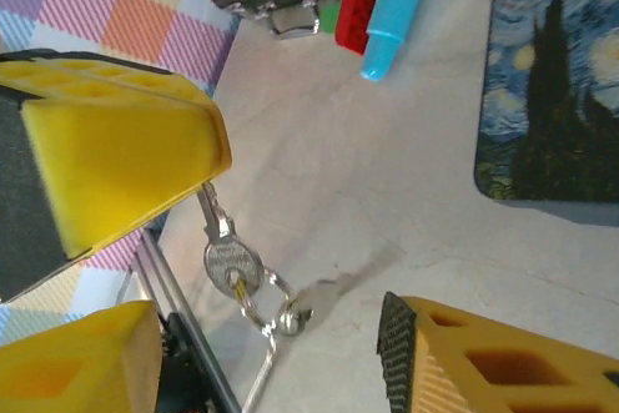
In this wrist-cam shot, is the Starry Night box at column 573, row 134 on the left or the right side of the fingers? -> right
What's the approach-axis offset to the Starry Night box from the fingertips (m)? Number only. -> 0.110
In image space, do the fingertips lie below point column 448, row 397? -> no
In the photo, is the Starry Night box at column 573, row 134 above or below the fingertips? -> above
